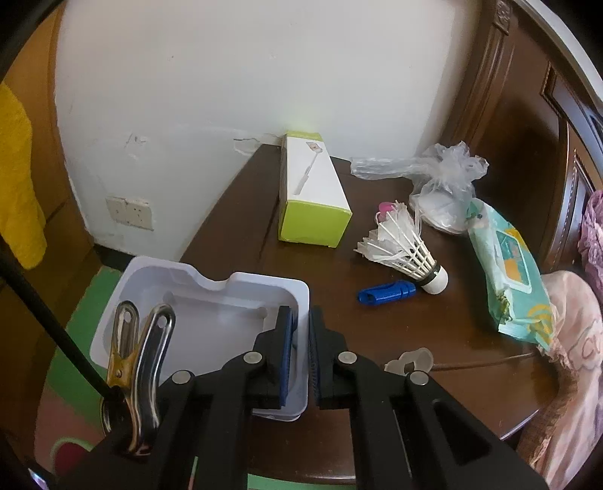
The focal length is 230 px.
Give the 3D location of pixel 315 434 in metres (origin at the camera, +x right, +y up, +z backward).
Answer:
(0.007, -0.098, -0.098)

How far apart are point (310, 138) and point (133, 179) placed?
1.384 ft

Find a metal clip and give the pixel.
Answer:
[138, 358]

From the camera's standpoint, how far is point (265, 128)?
341 mm

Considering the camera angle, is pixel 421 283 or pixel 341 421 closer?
pixel 341 421

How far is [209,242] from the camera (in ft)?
0.60

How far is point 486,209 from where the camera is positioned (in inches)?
9.12

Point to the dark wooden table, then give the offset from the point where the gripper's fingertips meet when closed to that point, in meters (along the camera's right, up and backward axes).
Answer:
[415,331], offset (0.085, -0.023, -0.026)

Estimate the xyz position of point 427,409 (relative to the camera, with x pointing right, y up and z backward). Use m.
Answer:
(0.037, -0.047, -0.050)

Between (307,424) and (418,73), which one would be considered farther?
(418,73)

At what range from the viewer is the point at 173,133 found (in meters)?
0.35

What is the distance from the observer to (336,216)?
0.18 m

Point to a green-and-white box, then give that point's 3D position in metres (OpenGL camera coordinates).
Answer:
(312, 200), at (0.007, 0.040, -0.174)

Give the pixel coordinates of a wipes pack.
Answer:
(508, 270)

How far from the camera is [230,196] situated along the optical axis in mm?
234

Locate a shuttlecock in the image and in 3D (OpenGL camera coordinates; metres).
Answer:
(403, 249), at (0.077, 0.003, -0.165)

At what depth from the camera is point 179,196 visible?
44.6 cm

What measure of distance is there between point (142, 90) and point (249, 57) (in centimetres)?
22.2

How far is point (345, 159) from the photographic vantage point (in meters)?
0.37

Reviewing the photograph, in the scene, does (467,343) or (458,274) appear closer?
(467,343)

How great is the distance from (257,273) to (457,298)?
18.7 cm

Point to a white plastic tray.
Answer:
(211, 313)

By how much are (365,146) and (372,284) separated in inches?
10.45
